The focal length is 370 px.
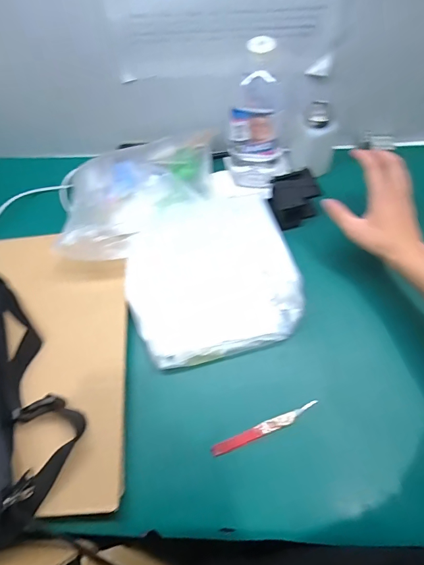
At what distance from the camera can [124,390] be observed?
0.494 meters

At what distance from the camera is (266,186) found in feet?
2.044

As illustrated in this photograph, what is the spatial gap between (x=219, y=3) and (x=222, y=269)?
0.345 meters

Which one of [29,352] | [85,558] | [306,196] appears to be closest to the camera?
[85,558]

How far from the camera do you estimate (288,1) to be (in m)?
0.457

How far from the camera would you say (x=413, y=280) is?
451 mm

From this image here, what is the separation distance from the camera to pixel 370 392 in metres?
0.498

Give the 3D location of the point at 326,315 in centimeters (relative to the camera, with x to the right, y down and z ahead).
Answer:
(16.7, 4.7, 54.4)

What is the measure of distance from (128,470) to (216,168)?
49.3 centimetres

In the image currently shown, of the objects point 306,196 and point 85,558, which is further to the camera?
point 306,196

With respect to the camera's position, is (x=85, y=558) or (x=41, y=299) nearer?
(x=85, y=558)

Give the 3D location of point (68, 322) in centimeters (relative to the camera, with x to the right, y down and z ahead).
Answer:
(-20.5, 5.7, 53.6)

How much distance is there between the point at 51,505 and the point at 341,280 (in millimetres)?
480

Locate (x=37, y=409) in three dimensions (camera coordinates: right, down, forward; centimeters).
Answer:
(-21.1, 15.3, 45.3)

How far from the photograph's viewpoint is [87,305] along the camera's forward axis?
1.771ft

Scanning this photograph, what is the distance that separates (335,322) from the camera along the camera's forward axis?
53.8 centimetres

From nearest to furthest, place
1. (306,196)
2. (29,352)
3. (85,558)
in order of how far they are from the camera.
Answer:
(85,558), (29,352), (306,196)

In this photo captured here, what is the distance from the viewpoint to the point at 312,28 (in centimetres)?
48.3

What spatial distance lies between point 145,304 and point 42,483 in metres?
0.250

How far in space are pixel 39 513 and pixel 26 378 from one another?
0.536 ft

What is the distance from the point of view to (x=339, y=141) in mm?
637

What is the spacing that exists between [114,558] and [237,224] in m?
0.477
